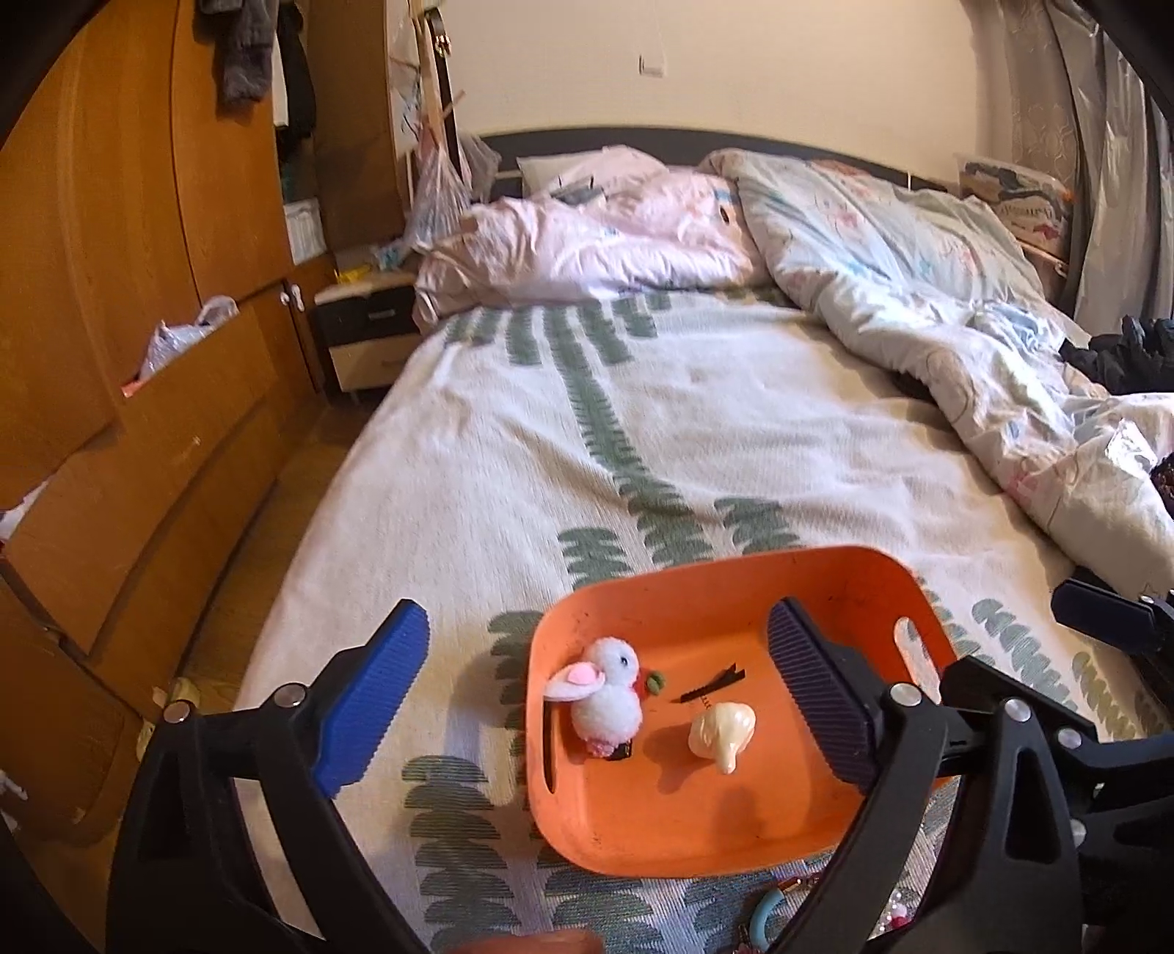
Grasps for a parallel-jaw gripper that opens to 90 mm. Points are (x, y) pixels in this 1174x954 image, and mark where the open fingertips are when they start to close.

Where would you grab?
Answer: [[671, 721], [758, 761]]

